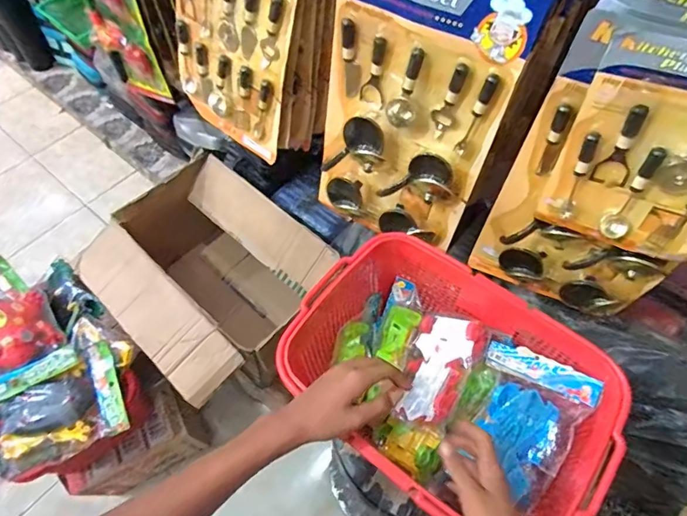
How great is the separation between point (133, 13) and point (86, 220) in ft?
3.12

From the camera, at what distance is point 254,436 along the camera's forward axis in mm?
444

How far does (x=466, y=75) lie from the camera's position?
2.019 feet

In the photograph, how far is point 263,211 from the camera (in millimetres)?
1108

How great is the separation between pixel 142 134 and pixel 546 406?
170.6 centimetres

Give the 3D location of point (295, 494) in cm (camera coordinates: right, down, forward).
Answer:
(-13.4, 66.2, 126.0)

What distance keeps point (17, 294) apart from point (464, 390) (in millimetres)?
926

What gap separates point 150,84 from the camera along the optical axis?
123.2cm

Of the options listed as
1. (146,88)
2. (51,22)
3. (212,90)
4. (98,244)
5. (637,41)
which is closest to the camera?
(637,41)

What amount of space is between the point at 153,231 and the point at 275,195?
0.33 m

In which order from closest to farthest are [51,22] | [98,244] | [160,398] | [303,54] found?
[303,54], [98,244], [160,398], [51,22]

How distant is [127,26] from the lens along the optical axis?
1.09m

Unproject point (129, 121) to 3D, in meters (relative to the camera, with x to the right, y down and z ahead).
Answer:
(-0.856, -0.544, 1.795)

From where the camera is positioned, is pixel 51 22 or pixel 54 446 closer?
pixel 54 446

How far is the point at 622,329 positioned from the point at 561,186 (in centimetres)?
45.6

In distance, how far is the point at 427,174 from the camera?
0.75m

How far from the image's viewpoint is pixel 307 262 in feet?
3.42

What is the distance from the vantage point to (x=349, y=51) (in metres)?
0.69

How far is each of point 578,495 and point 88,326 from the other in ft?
3.02

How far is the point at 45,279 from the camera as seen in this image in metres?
0.97

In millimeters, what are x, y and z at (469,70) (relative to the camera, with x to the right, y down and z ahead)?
(171, -254, 610)

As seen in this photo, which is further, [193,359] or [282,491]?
[282,491]

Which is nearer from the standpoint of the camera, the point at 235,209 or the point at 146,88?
the point at 235,209
